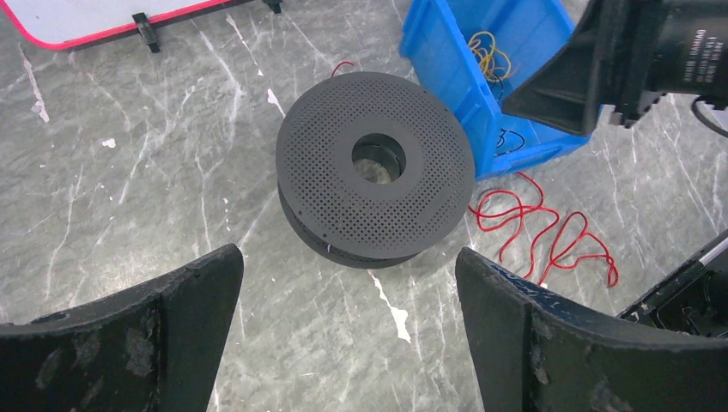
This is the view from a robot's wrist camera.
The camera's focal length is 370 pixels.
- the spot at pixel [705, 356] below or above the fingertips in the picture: below
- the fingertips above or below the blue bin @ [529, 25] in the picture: below
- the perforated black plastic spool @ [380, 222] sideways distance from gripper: right: 21 millimetres
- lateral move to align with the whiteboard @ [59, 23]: left: 309 millimetres
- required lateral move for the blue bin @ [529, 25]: right
